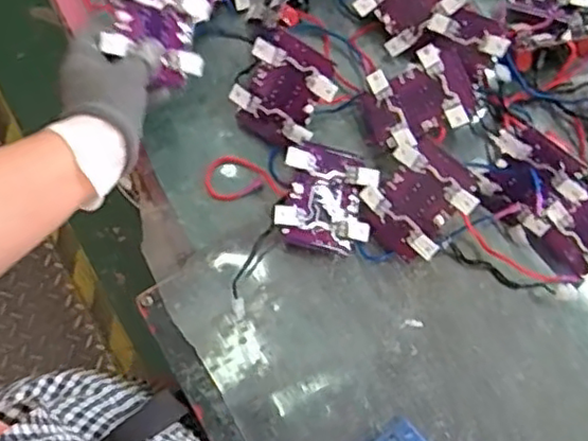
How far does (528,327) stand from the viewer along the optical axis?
60.4 cm

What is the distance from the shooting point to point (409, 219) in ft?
1.936

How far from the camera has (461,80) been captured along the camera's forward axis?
605mm

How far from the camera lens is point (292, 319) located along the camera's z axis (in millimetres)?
603

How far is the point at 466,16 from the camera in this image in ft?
2.067

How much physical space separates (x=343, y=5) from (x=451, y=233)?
0.839 ft

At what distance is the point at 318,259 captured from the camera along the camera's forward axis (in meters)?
0.613

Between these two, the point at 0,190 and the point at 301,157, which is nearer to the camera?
the point at 0,190

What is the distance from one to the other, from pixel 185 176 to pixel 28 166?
0.195 meters

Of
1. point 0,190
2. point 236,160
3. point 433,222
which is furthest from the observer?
point 236,160

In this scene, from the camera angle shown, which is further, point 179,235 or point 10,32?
point 10,32

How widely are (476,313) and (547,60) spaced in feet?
0.879

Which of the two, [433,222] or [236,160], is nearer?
[433,222]

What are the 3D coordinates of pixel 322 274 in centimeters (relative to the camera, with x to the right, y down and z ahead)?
(2.7, 5.0, 61.0)

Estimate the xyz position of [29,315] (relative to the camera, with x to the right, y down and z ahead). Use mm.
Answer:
(-305, 110, 774)

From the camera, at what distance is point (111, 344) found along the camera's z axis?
4.539ft

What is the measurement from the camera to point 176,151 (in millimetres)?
650

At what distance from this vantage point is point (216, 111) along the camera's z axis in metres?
0.659

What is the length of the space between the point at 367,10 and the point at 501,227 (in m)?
0.250

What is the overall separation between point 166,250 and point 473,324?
0.967 ft

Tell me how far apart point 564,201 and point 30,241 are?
17.68 inches

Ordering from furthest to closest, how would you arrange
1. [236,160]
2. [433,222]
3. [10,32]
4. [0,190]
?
[10,32]
[236,160]
[433,222]
[0,190]

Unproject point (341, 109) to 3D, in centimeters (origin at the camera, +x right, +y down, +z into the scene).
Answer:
(4.9, -11.2, 66.7)
